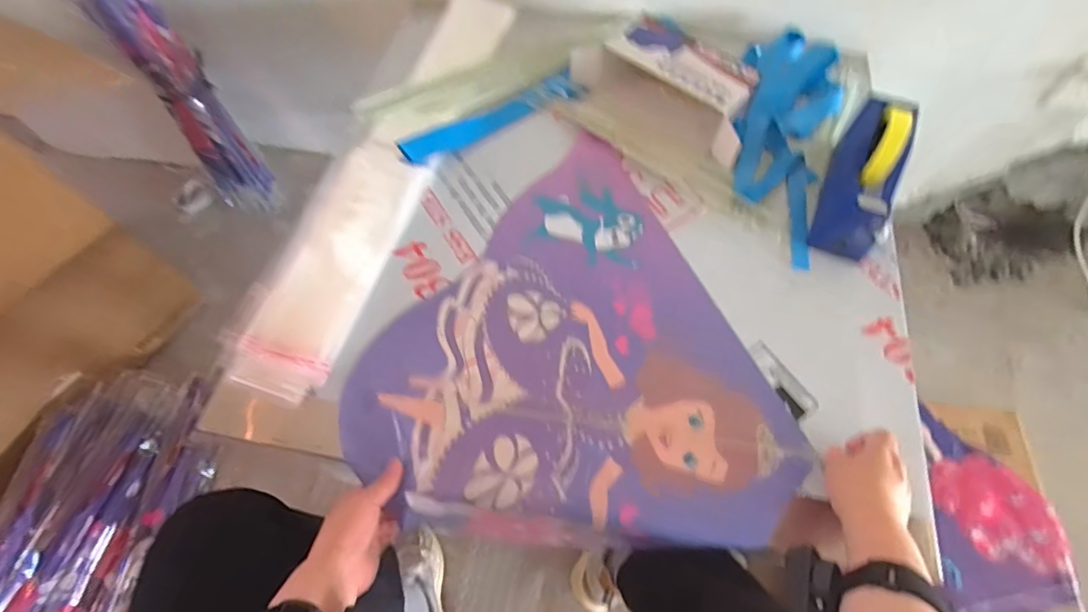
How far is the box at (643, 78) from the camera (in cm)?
75.8
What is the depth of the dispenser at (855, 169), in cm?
65.5
